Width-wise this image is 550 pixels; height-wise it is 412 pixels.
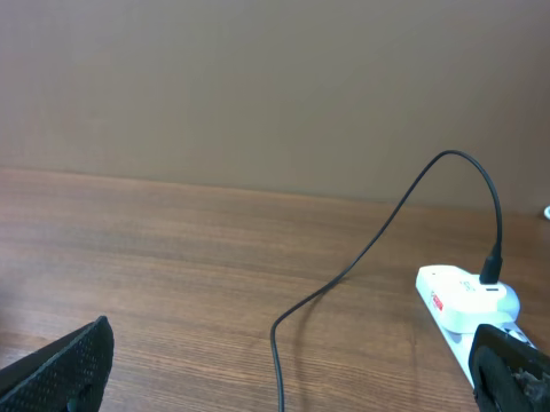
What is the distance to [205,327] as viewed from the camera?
35.6 cm

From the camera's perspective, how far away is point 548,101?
50.1cm

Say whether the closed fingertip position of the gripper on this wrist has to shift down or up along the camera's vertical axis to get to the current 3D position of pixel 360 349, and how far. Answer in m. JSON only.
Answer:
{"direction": "down", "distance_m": 0.095}

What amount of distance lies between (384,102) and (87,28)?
1.562 feet

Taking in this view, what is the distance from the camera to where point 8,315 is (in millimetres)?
370

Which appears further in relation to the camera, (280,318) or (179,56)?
(179,56)

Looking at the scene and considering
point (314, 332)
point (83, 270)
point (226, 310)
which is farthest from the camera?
point (83, 270)

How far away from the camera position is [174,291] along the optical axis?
40.3 centimetres

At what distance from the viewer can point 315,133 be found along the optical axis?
23.24 inches

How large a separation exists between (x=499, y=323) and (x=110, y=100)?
637 mm

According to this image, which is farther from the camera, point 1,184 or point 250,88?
point 1,184

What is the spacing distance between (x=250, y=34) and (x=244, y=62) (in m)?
0.04

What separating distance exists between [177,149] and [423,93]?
0.41 m

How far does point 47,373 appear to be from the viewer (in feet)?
0.24

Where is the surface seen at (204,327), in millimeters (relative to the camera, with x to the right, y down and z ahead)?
(-66, 116, 355)

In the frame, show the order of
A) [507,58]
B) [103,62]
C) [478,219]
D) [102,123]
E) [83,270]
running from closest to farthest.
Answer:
1. [83,270]
2. [507,58]
3. [478,219]
4. [103,62]
5. [102,123]

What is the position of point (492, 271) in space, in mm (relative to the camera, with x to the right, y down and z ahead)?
(192, 58, 319)

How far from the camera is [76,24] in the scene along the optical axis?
1.945ft

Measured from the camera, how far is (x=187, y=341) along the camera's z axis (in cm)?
33.9

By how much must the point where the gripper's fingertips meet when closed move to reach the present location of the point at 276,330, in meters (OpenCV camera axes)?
(-0.002, 0.083, 0.258)

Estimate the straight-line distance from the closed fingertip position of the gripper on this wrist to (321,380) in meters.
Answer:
0.24

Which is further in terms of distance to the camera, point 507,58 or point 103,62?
point 103,62

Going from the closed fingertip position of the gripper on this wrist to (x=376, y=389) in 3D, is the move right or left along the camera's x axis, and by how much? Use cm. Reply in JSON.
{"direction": "right", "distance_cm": 7.7}

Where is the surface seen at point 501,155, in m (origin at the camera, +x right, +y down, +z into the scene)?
(0.344, -0.077, 0.546)

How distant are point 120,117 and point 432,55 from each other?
0.51 meters

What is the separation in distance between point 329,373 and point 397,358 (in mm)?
63

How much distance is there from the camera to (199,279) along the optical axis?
42.2 centimetres
